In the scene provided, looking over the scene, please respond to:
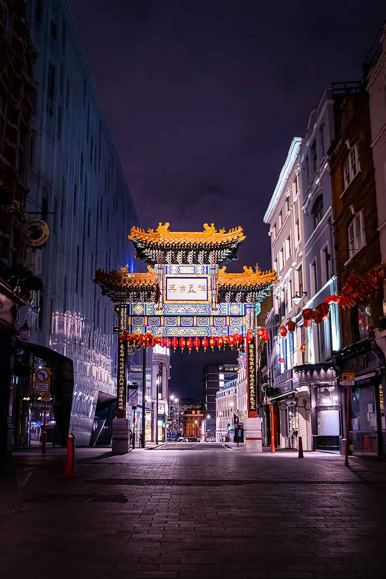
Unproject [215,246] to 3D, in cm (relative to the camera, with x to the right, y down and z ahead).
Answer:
(130, -248, 3111)

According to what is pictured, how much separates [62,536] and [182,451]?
101 ft

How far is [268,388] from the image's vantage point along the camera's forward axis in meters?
42.2

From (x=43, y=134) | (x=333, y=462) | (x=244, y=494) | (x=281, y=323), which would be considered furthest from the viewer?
(x=281, y=323)

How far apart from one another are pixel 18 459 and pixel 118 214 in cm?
4167

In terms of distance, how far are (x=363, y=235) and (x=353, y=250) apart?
1.50m

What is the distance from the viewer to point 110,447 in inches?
1663

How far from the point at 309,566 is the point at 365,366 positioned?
1975cm

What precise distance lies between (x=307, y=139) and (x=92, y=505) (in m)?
31.5

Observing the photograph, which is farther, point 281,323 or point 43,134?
point 281,323

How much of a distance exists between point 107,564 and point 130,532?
1631mm

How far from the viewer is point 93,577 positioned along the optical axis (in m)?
5.02

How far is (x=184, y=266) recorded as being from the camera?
31.8 metres

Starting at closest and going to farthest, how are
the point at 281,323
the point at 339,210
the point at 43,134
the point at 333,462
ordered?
the point at 333,462 → the point at 339,210 → the point at 43,134 → the point at 281,323

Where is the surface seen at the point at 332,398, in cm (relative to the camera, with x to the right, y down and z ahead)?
(829, 648, 3188)

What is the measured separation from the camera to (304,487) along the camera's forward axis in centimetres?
1266

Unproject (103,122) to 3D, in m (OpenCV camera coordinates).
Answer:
(-8.62, -15.97, 51.28)

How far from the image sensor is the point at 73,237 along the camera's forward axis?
39.8 metres

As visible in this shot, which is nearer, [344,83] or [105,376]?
[344,83]

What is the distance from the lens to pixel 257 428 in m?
32.0

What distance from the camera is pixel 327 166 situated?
30906 mm

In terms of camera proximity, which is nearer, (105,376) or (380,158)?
(380,158)

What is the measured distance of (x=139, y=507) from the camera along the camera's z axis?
9352 mm
